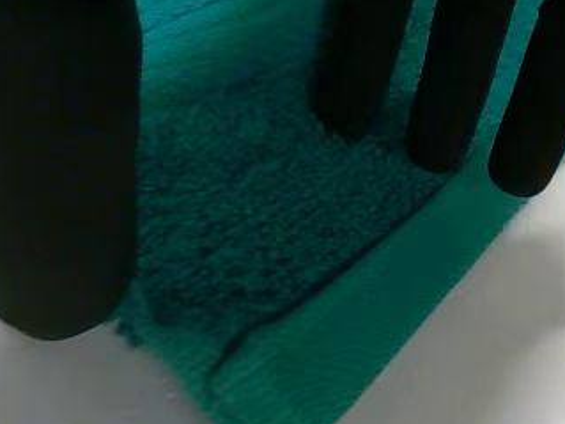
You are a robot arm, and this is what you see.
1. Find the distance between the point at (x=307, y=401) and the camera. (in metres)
It's roughly 0.110 m from the lens.
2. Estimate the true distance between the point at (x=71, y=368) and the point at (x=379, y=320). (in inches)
Best guess: 2.1 in.
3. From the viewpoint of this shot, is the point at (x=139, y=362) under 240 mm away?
yes
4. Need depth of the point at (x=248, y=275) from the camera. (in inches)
4.7 in from the camera.
